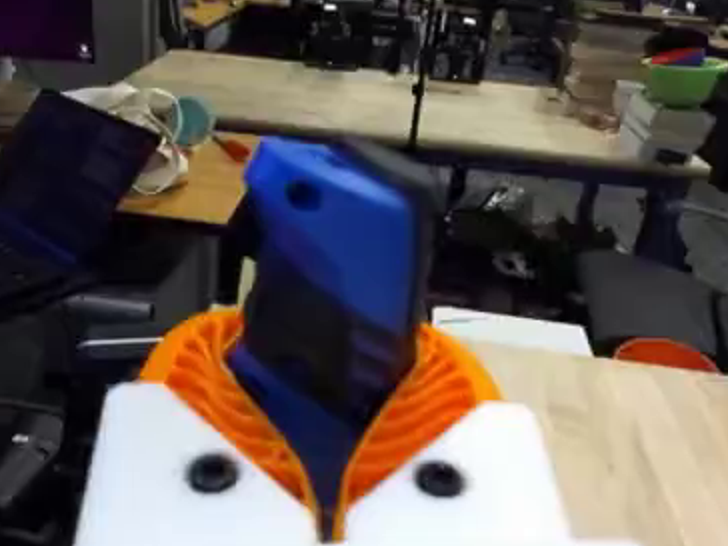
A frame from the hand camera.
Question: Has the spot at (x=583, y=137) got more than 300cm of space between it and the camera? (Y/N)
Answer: N.

